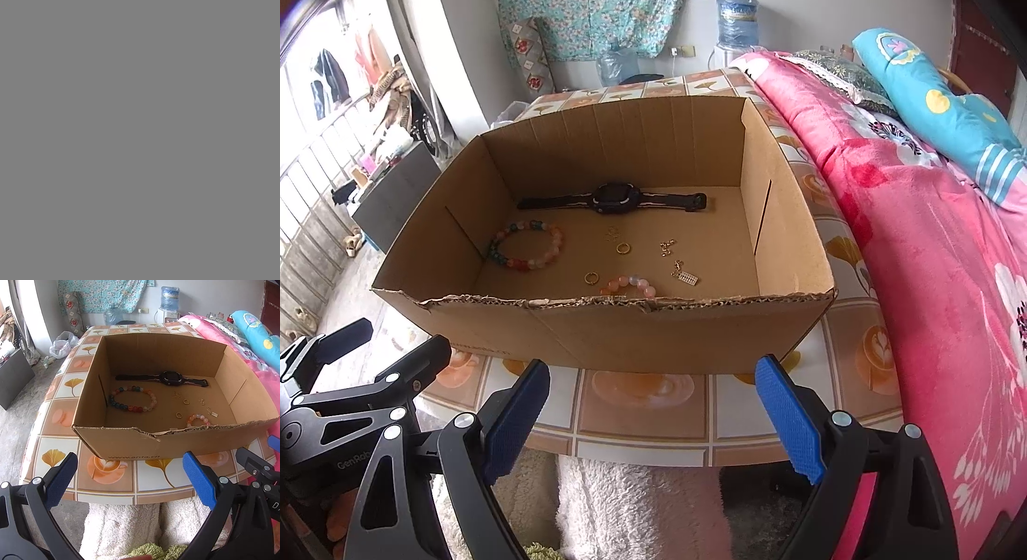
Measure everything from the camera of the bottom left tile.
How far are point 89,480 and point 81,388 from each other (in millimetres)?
215

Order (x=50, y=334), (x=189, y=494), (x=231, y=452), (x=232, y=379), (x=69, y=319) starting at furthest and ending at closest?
1. (x=69, y=319)
2. (x=50, y=334)
3. (x=232, y=379)
4. (x=231, y=452)
5. (x=189, y=494)

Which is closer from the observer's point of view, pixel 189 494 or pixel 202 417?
pixel 189 494

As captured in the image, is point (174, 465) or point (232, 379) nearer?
point (174, 465)

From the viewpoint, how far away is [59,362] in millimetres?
1213

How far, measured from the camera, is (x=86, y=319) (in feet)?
4.766

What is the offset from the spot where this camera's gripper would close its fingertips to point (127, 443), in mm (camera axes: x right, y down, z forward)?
(-4, -6, 9)

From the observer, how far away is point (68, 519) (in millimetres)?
489

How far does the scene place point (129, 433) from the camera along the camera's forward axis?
117 millimetres

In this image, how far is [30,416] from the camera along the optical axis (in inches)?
32.04

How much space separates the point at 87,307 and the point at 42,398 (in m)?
1.499

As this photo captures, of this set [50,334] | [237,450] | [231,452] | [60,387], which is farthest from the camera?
[50,334]

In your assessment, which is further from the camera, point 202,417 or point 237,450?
point 202,417

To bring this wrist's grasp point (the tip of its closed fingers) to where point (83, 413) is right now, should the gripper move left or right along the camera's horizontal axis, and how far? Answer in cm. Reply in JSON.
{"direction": "left", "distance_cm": 5.1}

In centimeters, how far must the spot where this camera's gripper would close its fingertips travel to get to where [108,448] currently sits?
3.5

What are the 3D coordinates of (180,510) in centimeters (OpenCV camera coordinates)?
(7.8, 16.5, 19.0)

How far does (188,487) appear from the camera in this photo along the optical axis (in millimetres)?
185

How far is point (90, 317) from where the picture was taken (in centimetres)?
143.8

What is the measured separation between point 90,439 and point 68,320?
2.055m

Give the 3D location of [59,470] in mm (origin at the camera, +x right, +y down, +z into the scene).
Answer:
(-55, 36, 75)

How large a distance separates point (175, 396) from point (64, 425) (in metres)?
0.245

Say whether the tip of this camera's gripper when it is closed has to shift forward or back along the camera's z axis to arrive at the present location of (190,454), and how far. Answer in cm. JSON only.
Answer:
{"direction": "back", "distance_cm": 2.7}

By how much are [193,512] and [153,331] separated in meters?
0.680

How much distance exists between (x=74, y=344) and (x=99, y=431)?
1.666m

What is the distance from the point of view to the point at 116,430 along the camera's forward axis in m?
0.113

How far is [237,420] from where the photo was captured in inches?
9.76

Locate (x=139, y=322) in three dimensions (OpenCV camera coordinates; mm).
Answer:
(21, -1515, 1644)
